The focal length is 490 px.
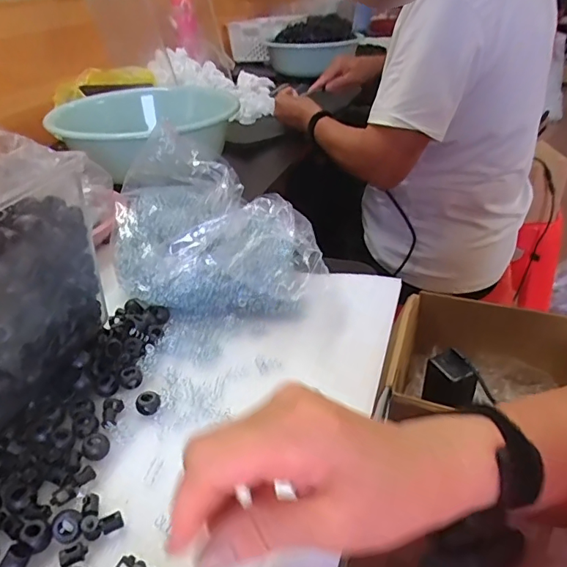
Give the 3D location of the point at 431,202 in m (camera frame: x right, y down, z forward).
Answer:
(0.246, -0.134, 0.811)

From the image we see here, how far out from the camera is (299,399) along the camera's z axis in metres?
0.208

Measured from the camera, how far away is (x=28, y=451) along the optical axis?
33.0 centimetres

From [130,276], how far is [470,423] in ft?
1.088

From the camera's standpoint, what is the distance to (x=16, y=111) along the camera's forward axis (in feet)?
2.808

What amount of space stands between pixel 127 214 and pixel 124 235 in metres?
0.022

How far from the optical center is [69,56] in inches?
37.57

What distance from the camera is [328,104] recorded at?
990mm

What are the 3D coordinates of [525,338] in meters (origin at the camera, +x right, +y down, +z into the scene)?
(0.359, 0.081, 0.724)

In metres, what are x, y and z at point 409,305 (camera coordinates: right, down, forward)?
(0.192, 0.033, 0.746)

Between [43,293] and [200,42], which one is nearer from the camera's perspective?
[43,293]

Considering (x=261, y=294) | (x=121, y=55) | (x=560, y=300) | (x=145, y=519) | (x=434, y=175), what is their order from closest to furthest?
1. (x=145, y=519)
2. (x=261, y=294)
3. (x=434, y=175)
4. (x=121, y=55)
5. (x=560, y=300)

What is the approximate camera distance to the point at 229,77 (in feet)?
3.800

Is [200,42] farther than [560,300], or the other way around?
[560,300]

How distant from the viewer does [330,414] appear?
20.6 centimetres

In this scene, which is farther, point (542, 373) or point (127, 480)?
point (542, 373)

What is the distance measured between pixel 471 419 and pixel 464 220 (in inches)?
24.07

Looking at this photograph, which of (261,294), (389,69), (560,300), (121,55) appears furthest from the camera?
(560,300)

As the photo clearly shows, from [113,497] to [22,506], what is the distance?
0.053 m

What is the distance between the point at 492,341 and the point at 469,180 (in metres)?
0.255

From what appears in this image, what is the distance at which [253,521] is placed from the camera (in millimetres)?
209

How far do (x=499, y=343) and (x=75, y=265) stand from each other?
0.616 metres

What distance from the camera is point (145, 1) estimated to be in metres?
1.029
